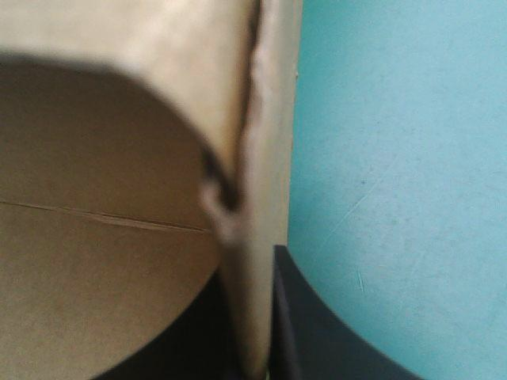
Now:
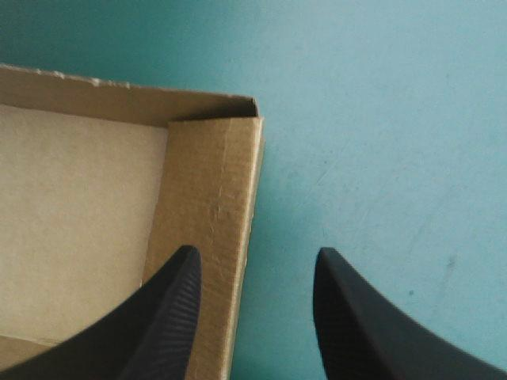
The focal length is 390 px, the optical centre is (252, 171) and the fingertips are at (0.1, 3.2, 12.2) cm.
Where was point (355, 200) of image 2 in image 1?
[405, 236]
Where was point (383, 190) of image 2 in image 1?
[446, 224]
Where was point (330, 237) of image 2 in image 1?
[369, 287]
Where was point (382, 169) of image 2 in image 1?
[444, 195]
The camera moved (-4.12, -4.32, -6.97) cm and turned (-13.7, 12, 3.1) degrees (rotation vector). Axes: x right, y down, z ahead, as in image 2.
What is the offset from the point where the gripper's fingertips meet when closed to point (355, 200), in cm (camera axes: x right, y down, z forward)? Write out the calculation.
Same point in image 1: (405, 236)
Lens distortion: small
Corrected for the turn = (405, 236) rotated by (13.7, -12, -3.1) degrees = (316, 135)
Shift in y = 135 - 200 = -65 px
Pixels from centre = 135 - 171 = -36 px
Depth = (focal length * move down - pixels from centre * move ahead) / shift = (390 * (-4.32) - (-36) * (-6.97)) / (-65) = (-1684.8 - 250.92) / (-65) = -1935.72 / (-65) = 29.8 cm
Right of the camera = (x - centre x) * depth / focal length = (355 - 252) * 29.8 / 390 = 7.9 cm
Down from the camera = (y - centre y) * depth / focal length = (200 - 171) * 29.8 / 390 = 2.2 cm
From the fingertips = (right, down, depth) - fingertips = (7.9, 2.2, 29.8) - (0.1, 3.2, 12.2) = (7.8, -1.0, 17.6) cm
Between the fingers? no
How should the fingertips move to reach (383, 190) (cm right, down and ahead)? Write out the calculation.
Same point in image 1: (446, 224)
Lens distortion: small
Corrected for the turn = (446, 224) rotated by (13.7, -12, -3.1) degrees = (352, 122)
Shift in y = 122 - 190 = -68 px
Pixels from centre = 122 - 171 = -49 px
Depth = (focal length * move down - pixels from centre * move ahead) / shift = (390 * (-4.32) - (-49) * (-6.97)) / (-68) = (-1684.8 - 341.53) / (-68) = -2026.33 / (-68) = 29.8 cm
Right of the camera = (x - centre x) * depth / focal length = (383 - 252) * 29.8 / 390 = 10.0 cm
Down from the camera = (y - centre y) * depth / focal length = (190 - 171) * 29.8 / 390 = 1.5 cm
From the fingertips = (right, down, depth) - fingertips = (10.0, 1.5, 29.8) - (0.1, 3.2, 12.2) = (9.9, -1.7, 17.6) cm
Between the fingers? no
